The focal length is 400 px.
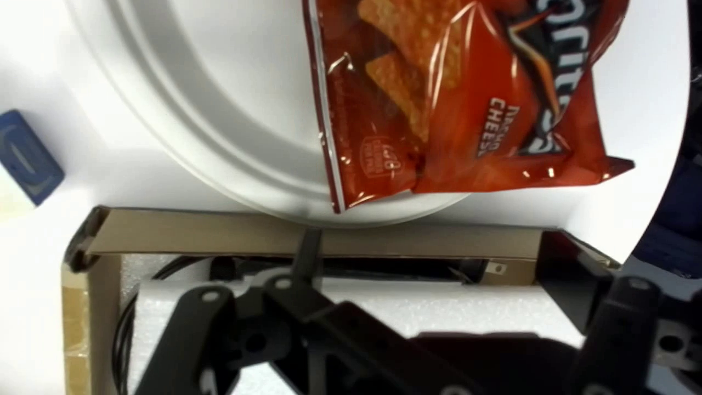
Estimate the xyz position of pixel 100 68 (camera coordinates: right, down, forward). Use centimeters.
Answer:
(-8.4, -4.3, 13.4)

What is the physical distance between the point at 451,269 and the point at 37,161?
180mm

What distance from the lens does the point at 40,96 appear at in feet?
0.479

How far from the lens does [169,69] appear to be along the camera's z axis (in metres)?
0.146

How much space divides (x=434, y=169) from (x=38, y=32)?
0.494 ft

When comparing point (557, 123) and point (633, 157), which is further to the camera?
point (633, 157)

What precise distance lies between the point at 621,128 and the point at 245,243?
8.98 inches

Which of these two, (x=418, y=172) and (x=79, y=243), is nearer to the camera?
(x=79, y=243)

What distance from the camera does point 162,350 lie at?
0.290 ft

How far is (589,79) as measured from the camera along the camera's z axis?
160 mm

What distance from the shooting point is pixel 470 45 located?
137 mm

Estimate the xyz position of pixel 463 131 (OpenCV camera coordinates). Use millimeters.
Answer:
(41, -25, 152)

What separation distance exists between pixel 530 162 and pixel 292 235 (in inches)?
4.12

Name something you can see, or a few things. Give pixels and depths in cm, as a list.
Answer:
- box wall (191, 233): 15.7 cm

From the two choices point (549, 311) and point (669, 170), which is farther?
point (669, 170)

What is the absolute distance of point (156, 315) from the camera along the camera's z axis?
15.9 cm

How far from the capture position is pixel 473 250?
0.645 feet

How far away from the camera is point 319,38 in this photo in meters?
0.156
